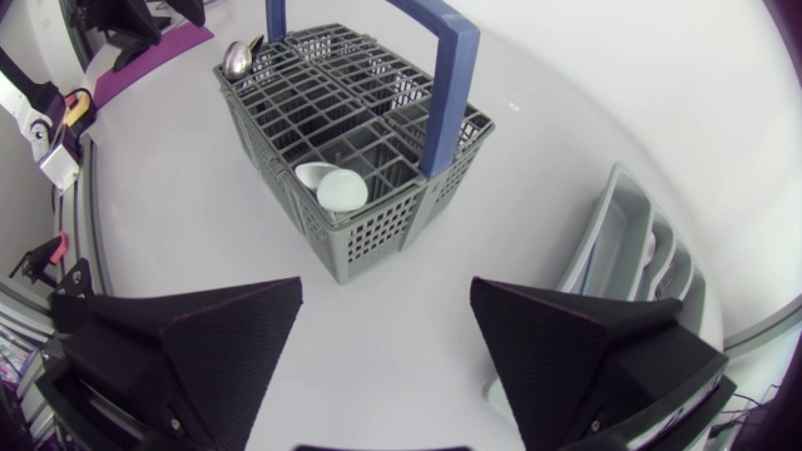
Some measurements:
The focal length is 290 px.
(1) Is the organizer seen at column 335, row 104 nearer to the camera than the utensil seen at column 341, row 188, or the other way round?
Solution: the utensil
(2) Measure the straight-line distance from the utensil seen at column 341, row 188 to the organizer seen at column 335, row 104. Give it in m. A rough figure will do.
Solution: about 0.09 metres
